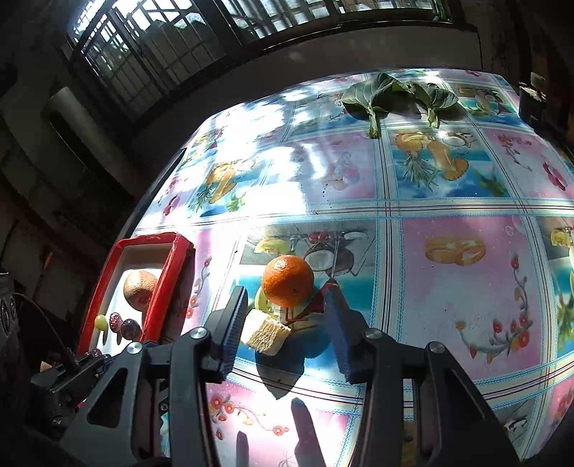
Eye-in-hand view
Q1. Can you estimate how wide the orange actually is (centimetres)? Number only.
A1. 3.5

